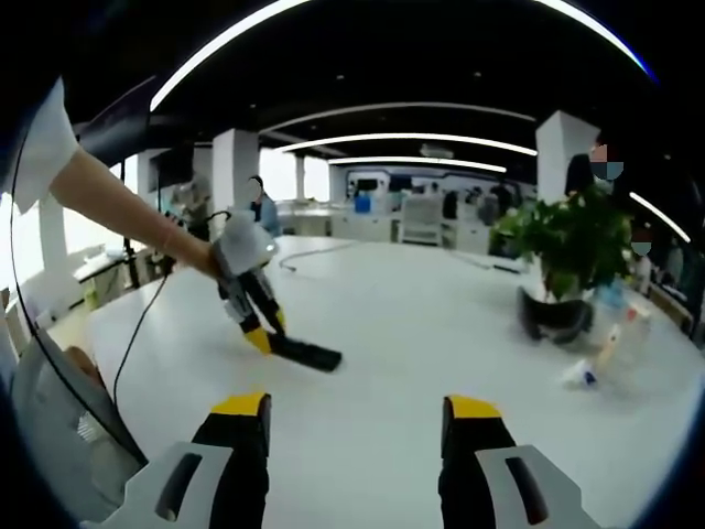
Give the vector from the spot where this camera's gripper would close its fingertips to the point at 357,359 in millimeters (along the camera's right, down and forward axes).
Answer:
(-6, 58, 208)

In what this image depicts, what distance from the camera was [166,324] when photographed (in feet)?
1.274

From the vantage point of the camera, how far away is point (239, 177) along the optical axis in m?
3.184

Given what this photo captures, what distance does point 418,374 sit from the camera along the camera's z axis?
30.2cm

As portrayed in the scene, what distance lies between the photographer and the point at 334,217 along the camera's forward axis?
282.4 cm

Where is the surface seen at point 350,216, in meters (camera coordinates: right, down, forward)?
(-0.033, -0.824, 2.775)

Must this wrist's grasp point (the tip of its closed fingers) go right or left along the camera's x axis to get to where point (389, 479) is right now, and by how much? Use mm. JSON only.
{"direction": "right", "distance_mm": 22}

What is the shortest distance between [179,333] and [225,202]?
11.957ft

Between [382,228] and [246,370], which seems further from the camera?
[382,228]

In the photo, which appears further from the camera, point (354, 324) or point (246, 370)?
point (354, 324)

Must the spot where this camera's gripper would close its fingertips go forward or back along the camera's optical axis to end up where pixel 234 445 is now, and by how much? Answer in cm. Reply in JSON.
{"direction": "back", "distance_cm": 6.9}

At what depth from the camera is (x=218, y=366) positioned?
0.299 m

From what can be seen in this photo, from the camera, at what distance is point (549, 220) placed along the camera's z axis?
1.154 feet

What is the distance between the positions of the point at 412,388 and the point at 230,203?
12.614ft

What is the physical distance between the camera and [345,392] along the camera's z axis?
0.896 ft

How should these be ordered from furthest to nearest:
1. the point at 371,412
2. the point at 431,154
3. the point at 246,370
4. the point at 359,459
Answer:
the point at 431,154 → the point at 246,370 → the point at 371,412 → the point at 359,459

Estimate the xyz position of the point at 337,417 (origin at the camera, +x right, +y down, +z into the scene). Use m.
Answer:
(-0.018, 0.152, 0.236)

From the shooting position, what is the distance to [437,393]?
0.264m

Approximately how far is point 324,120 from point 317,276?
395.3cm

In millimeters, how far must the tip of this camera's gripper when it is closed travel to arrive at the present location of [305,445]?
145

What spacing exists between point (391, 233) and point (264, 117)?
2.766 metres

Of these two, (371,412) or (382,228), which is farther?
(382,228)

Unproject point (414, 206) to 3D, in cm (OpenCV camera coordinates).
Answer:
(66.1, -83.6, 236.8)

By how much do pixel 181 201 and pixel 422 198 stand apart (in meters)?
2.520

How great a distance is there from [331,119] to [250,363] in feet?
14.069

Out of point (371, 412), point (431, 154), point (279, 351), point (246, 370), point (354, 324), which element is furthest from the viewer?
point (431, 154)

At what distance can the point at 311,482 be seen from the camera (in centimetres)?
15.5
